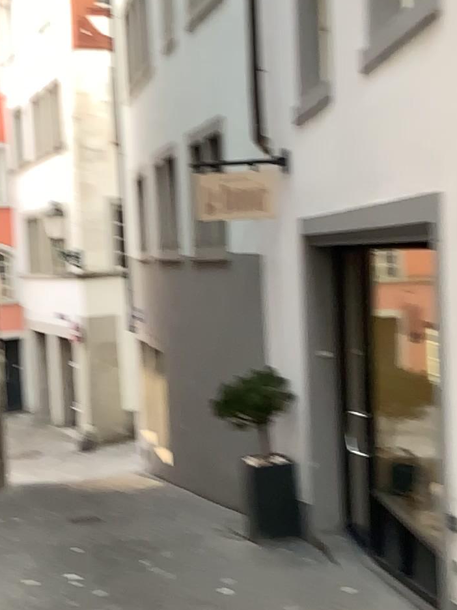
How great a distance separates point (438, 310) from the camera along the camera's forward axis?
4883 millimetres

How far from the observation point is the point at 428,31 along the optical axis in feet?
15.7

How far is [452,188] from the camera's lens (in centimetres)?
456

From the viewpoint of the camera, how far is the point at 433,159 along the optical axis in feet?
15.6

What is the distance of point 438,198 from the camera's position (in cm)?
473
